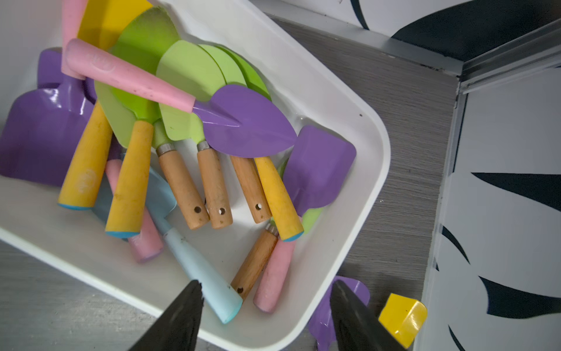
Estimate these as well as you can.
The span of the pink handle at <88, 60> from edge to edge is 0.023 m.
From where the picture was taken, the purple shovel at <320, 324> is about 0.253 m away.
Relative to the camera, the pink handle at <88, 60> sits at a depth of 0.163 m.
